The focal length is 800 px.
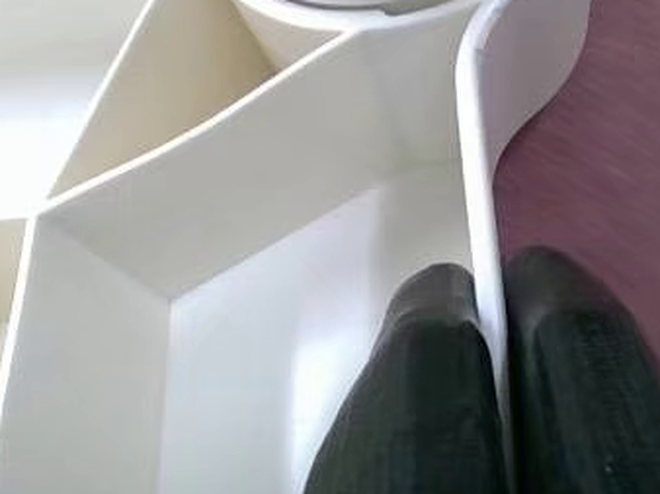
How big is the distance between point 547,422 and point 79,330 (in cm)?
9.8

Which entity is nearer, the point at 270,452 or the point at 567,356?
the point at 567,356

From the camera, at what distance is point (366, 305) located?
0.472 feet

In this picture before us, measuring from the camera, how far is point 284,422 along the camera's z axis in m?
0.14

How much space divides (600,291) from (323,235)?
83 mm

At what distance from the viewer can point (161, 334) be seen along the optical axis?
0.514 ft

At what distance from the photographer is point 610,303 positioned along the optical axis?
73 mm

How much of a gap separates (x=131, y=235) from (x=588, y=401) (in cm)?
10.1

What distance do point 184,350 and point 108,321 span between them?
1.6 cm

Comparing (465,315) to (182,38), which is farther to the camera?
(182,38)

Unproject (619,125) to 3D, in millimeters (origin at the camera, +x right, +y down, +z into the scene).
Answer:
(53, -22, 142)

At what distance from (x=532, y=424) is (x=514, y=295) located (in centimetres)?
1.7

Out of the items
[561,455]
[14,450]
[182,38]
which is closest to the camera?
[561,455]

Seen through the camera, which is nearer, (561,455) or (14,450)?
(561,455)

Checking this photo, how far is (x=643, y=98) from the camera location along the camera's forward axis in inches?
5.62

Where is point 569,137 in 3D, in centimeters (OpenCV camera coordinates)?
(4.4, -2.0, 14.4)

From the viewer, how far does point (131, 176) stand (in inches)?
5.27

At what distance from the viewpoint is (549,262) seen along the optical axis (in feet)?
0.27

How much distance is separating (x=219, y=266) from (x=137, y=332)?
0.02 meters

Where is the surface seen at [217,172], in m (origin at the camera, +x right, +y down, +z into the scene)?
(-0.019, -0.013, 0.138)

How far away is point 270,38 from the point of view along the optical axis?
136mm

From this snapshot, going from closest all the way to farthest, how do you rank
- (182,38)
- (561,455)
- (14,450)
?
(561,455)
(14,450)
(182,38)

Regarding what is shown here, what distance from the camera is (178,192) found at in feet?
0.46
